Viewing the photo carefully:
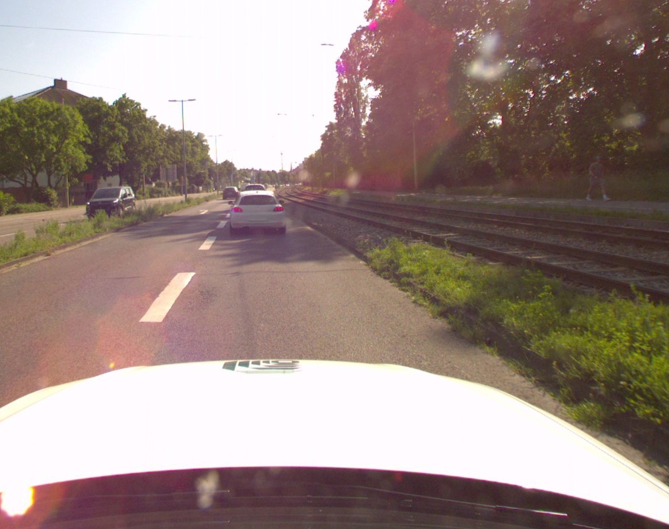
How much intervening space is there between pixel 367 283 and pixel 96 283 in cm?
435

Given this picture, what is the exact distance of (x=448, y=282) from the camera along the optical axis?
6.65 metres

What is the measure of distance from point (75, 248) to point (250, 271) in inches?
244

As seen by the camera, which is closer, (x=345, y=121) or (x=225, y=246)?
(x=225, y=246)

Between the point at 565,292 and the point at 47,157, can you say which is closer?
the point at 565,292

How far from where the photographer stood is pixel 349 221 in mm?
17515

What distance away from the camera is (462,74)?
1246 inches

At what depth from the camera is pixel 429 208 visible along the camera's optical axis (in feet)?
74.2

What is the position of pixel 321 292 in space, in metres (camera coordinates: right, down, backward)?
(-0.26, 0.38, -6.96)

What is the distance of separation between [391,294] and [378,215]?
43.9 ft

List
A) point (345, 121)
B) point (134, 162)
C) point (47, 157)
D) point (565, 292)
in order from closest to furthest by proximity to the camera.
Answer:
point (565, 292) < point (47, 157) < point (134, 162) < point (345, 121)

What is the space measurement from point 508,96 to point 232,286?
2666 cm

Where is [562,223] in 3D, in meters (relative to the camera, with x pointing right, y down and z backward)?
(6.07, -1.21, -14.23)

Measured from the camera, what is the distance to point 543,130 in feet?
102

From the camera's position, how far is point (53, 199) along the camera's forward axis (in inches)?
1449

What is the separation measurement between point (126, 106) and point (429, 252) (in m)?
58.1

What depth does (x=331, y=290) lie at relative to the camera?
7088 millimetres

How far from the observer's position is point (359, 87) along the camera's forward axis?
2772 inches

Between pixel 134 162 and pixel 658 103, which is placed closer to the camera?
pixel 658 103

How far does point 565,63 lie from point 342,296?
84.6 feet

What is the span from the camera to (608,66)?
2737 centimetres

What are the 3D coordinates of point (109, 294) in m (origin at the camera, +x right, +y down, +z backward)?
(-3.31, 0.46, -6.58)

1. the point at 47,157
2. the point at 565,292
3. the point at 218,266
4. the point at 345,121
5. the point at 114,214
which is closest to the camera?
the point at 565,292
